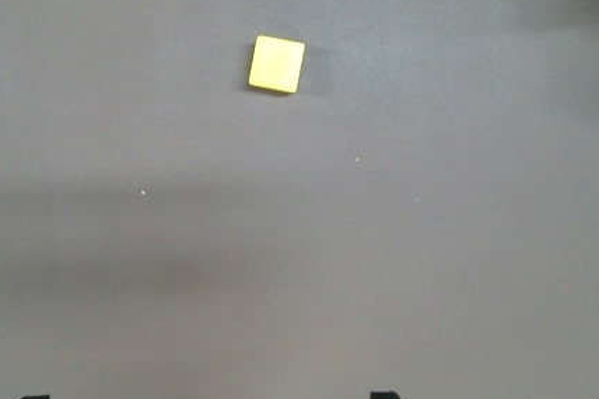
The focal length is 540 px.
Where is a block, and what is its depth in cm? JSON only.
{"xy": [277, 63], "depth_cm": 55.0}
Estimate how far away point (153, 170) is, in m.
0.621
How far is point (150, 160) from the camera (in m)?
0.619
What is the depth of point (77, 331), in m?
0.661
